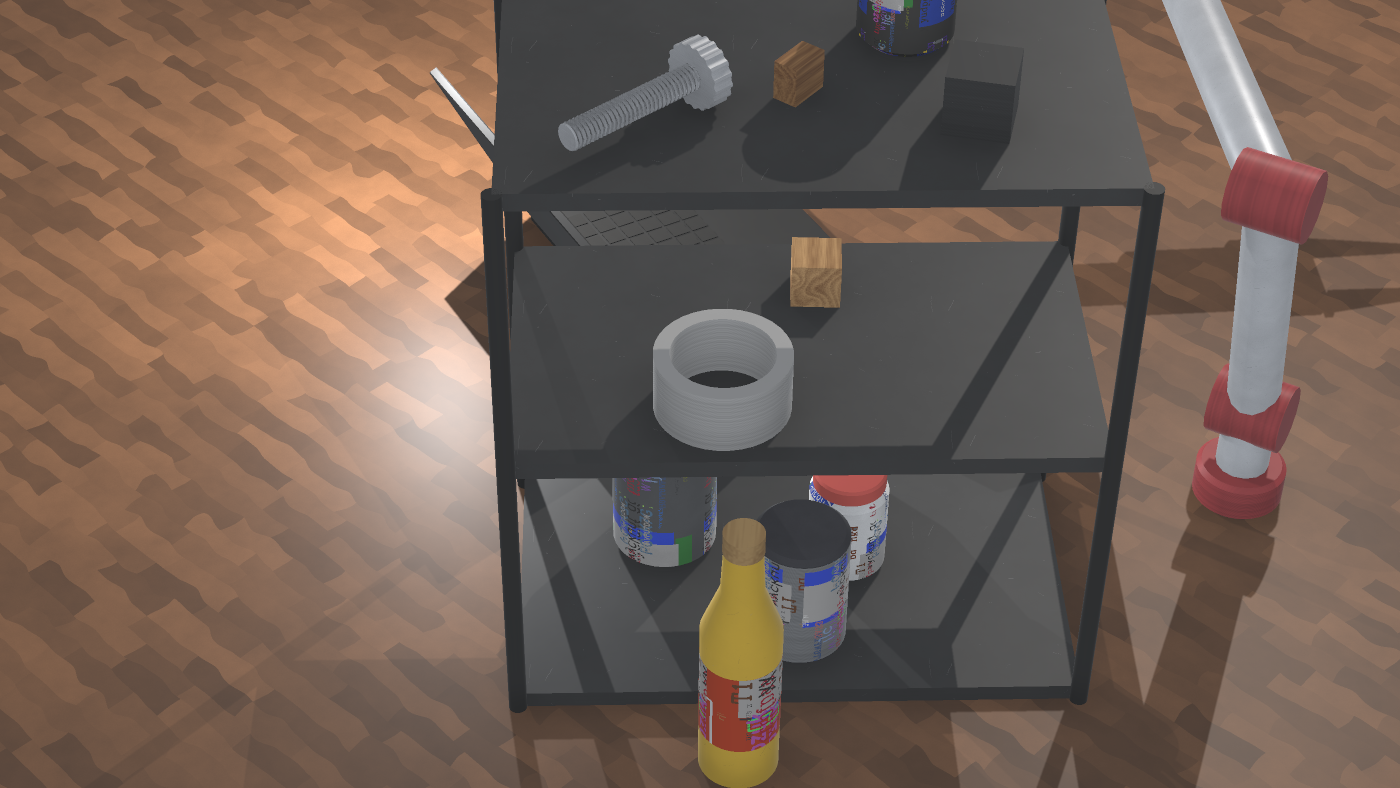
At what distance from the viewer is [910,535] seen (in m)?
2.131

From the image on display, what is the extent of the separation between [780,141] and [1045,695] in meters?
0.525

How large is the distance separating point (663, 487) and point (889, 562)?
20.2cm

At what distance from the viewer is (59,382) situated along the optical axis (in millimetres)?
2287

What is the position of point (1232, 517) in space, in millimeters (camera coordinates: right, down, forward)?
(436, 101, 2164)

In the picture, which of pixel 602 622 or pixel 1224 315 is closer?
pixel 602 622

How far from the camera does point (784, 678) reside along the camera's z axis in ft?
6.595

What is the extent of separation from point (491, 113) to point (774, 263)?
0.662 meters

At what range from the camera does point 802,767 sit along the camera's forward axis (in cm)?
196.1

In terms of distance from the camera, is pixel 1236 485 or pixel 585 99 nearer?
pixel 585 99

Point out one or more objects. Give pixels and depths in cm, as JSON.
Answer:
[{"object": "bolt", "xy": [684, 79], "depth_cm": 174.1}, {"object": "block", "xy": [798, 73], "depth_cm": 175.3}]

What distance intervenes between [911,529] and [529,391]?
39.1 centimetres

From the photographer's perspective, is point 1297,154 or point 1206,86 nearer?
point 1206,86

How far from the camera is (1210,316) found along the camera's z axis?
2.370 m

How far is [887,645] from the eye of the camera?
2037 mm

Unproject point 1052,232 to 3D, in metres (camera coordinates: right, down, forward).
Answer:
(0.329, -0.151, 2.463)

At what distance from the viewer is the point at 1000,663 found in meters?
2.024

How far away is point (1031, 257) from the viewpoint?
6.655 ft
